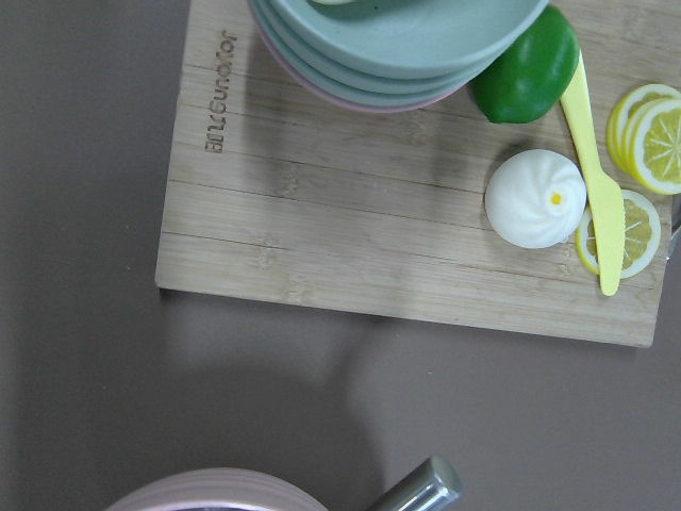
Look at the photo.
Q1. Report the depth value at the surface at [111, 22]. In m, please. Leave out the unit.
A1. 0.295

Q2. Work out how far the surface at [4, 355] is from the camera's viewpoint. In m, please. Leave out the unit.
A2. 0.304

Q3. Determine whether the surface at [453, 99] is located at a distance greater than 0.1 m from the camera. (yes/no)
A3. Yes

Q4. Tell me how far it is between the surface at [645, 127] and the surface at [243, 141]. In m, please. Leave out the unit.
A4. 0.252

